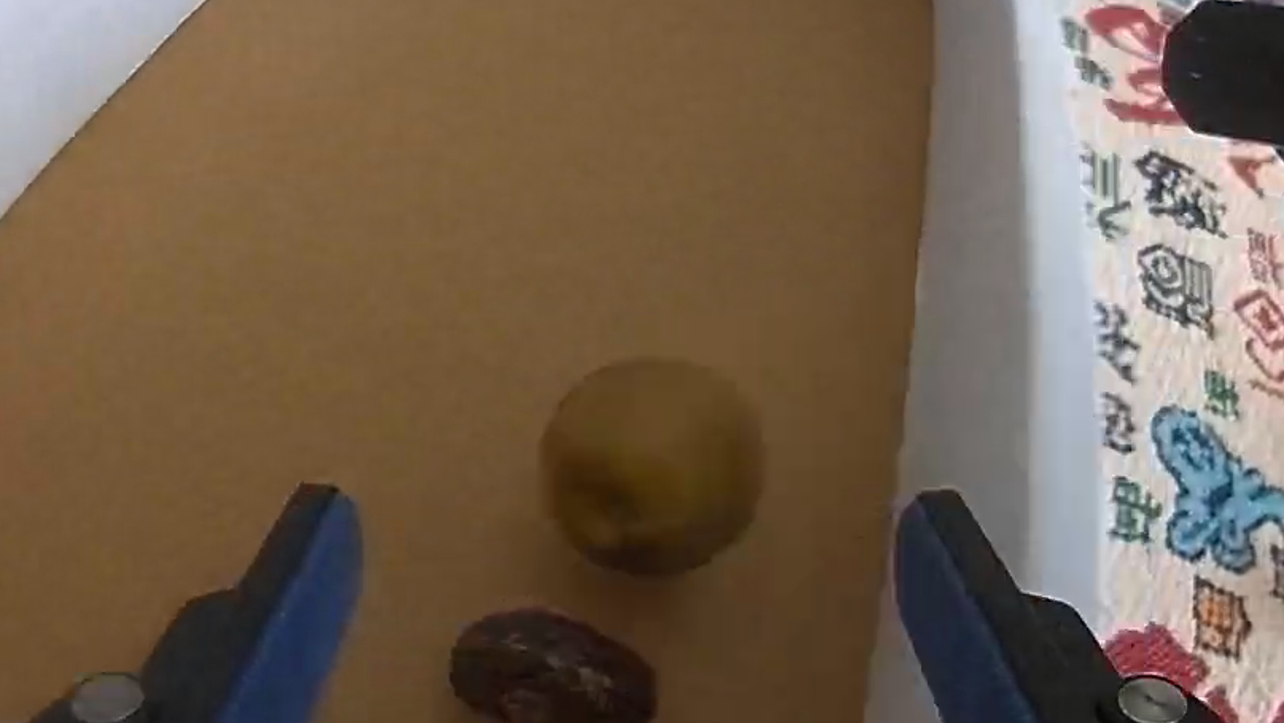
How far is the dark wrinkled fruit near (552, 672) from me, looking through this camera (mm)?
Approximately 178 mm.
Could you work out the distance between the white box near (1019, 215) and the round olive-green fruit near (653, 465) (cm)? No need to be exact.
About 9 cm apart.
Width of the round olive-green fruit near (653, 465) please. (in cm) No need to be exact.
About 5 cm, judging by the image.
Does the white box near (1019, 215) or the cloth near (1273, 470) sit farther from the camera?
The cloth is the more distant one.
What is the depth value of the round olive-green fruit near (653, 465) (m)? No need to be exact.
It's roughly 0.19 m from the lens.
